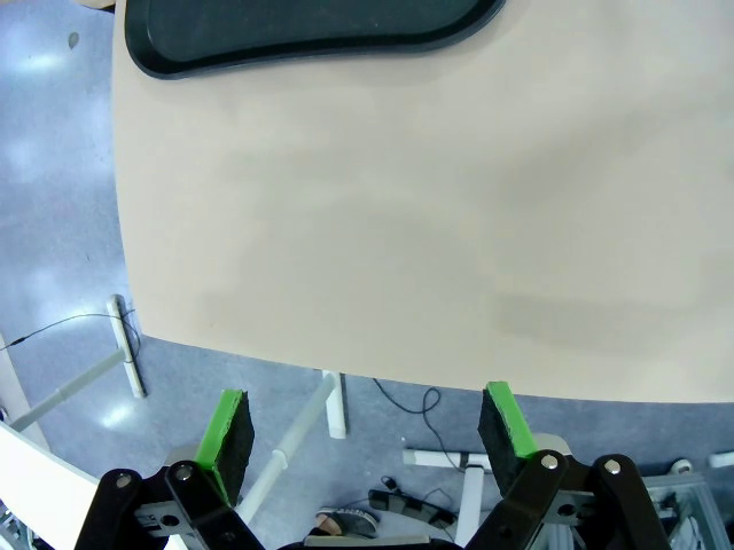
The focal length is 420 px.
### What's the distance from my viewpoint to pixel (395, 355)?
roughly 26.9 cm

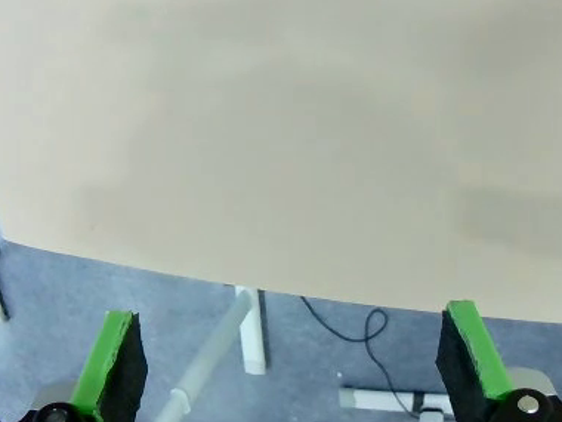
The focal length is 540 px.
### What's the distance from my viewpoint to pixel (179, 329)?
roughly 148.0 cm

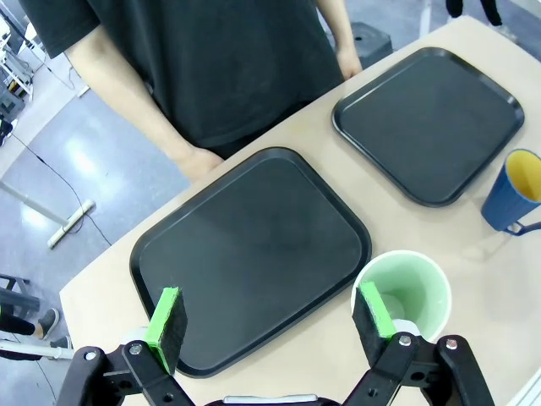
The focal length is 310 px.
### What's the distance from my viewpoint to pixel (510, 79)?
roughly 47.0 cm

